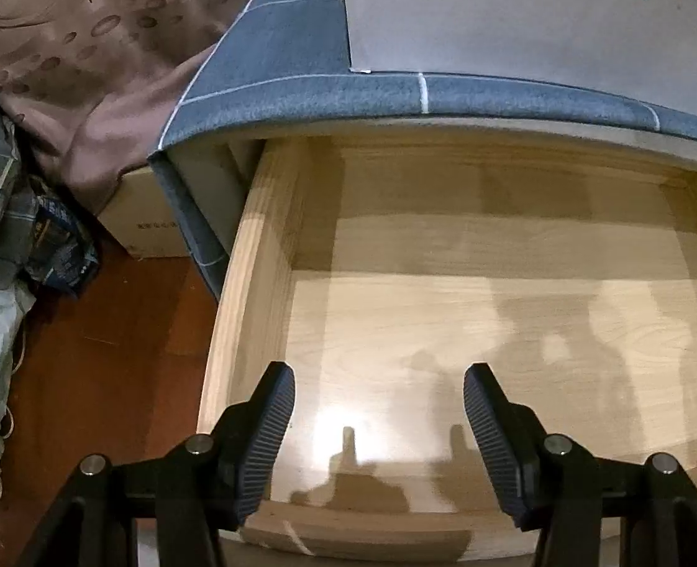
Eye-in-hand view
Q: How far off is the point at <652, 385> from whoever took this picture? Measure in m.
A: 0.208 metres
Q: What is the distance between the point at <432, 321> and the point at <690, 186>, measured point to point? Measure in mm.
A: 318 millimetres
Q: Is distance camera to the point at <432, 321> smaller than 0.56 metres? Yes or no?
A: yes
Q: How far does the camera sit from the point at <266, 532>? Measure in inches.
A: 5.3 inches
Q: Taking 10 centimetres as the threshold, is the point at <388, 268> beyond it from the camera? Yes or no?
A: yes
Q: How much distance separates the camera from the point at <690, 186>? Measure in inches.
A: 10.4 inches
